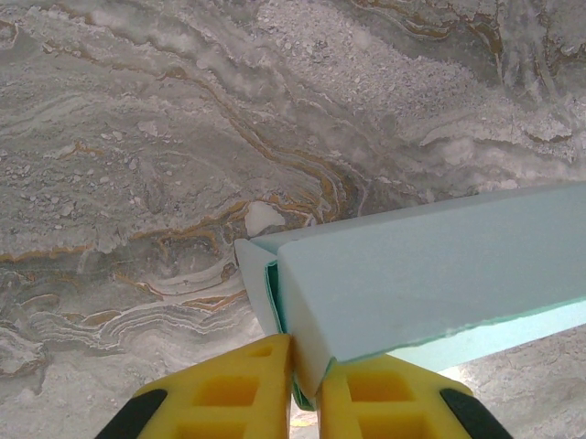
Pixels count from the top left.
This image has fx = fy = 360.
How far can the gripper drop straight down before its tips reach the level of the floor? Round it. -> 10 centimetres
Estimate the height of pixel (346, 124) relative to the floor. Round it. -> 0 centimetres
